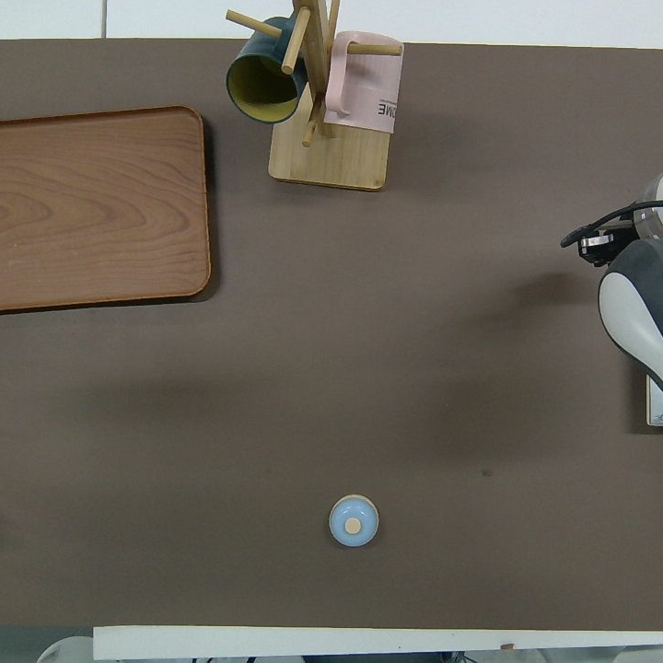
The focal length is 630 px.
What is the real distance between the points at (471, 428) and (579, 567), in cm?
22.8
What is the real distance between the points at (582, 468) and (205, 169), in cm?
65.1
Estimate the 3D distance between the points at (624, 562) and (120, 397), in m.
0.703
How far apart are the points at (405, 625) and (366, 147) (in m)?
0.641
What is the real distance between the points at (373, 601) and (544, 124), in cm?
68.9
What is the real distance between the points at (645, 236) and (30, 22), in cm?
87.3
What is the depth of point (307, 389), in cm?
84.4
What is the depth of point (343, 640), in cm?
81.6
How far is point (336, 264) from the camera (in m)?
0.860
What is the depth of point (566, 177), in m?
0.877
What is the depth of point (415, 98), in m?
0.883
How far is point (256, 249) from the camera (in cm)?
86.3
